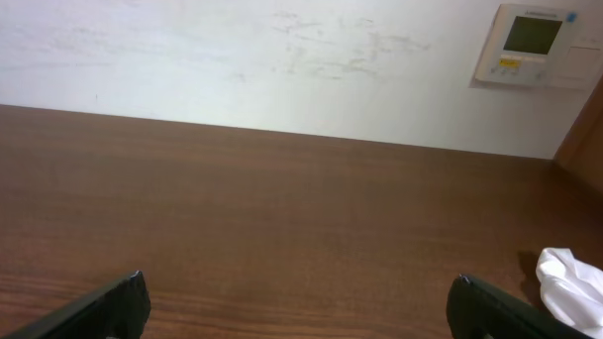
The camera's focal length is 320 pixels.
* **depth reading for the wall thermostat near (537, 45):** 54.5cm
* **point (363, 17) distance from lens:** 53.1cm
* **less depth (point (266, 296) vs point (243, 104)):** Point (266, 296)
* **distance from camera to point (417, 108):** 60.9cm
